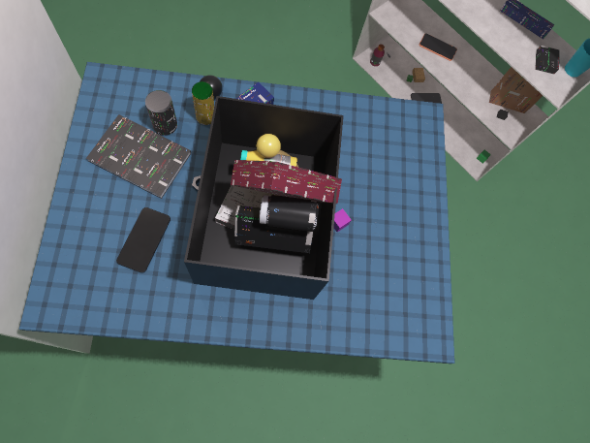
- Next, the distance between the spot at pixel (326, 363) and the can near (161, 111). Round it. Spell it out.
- One hundred sixteen centimetres.
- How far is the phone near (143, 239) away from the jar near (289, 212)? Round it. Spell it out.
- Forty centimetres.
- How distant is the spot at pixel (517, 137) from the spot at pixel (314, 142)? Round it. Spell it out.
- One hundred ten centimetres.
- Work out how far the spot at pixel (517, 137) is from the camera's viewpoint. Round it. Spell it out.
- One hundred ninety-three centimetres.
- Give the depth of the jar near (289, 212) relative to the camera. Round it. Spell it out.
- One hundred five centimetres.
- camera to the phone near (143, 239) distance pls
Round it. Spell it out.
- One hundred nineteen centimetres.
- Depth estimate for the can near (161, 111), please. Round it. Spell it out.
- One hundred nineteen centimetres.
